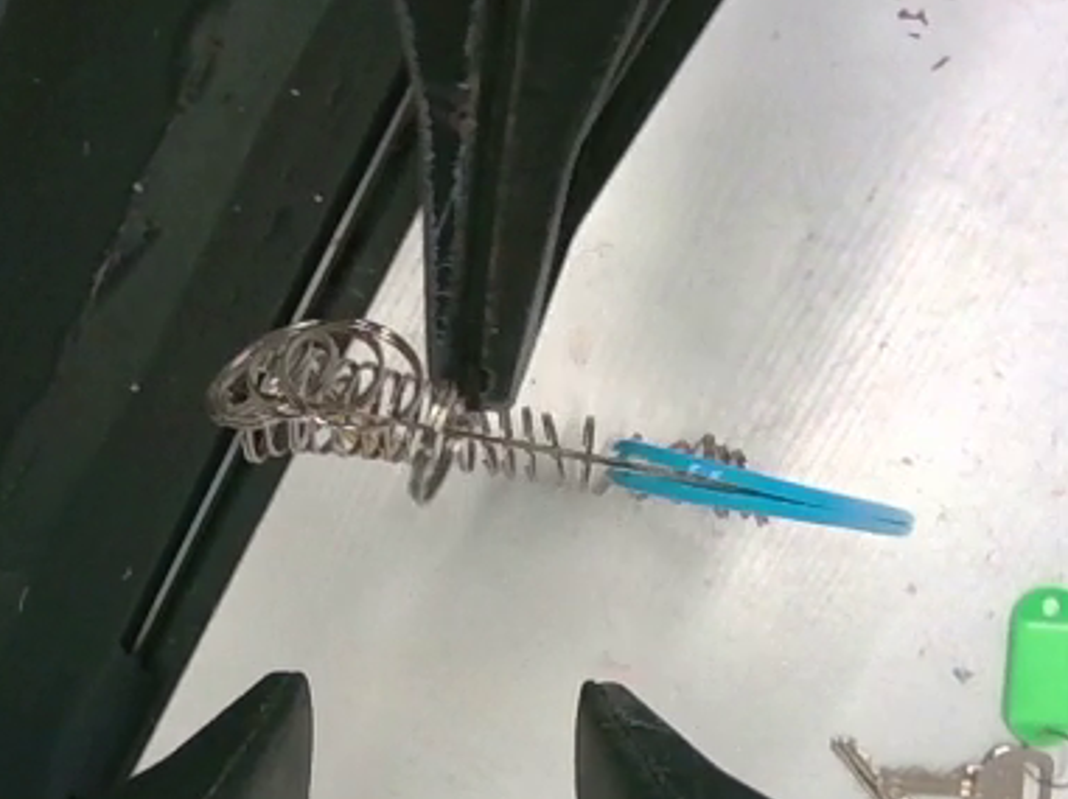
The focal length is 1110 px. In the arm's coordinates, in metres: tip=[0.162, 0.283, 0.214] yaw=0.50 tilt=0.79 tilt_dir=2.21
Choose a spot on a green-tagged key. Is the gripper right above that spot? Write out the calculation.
Green-tagged key: at (1049, 620)
Going straight down, the gripper lands at: (544, 569)
Gap right in the picture ≈ 0.156 m
Gap up in the picture ≈ -0.013 m
Picture right, in the arm's axes = (cos(yaw), sin(yaw)) = (cos(0.50), sin(0.50)) = (0.878, 0.479)
Picture up, in the arm's axes = (-sin(yaw), cos(yaw)) = (-0.479, 0.878)
Move = gap right × picture right + gap up × picture up = 0.156 × (0.878, 0.479) + (-0.013) × (-0.479, 0.878) = (0.143, 0.063) m
Goal = tip + move = (0.162, 0.283) + (0.143, 0.063) = (0.305, 0.346) m
Length of the move = √(0.143² + 0.063²) = 0.156 m
Lined up (within 0.02 m)? 0.156 ≥ 0.02, so no
